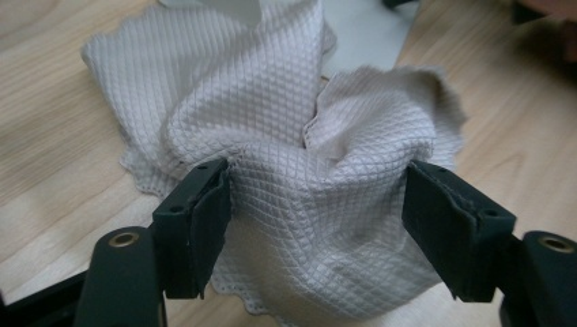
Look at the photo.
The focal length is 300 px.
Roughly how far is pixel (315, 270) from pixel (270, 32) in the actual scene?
Estimated: 9.5 cm.
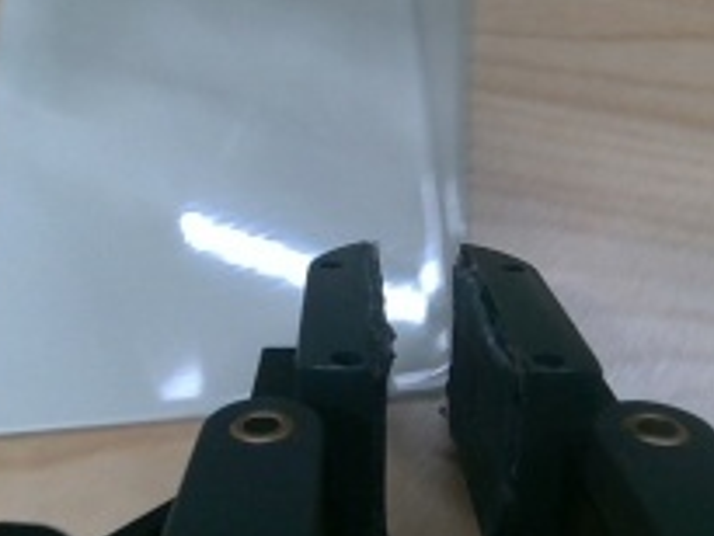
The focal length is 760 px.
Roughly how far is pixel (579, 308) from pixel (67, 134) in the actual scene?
Estimated: 9.9 cm.
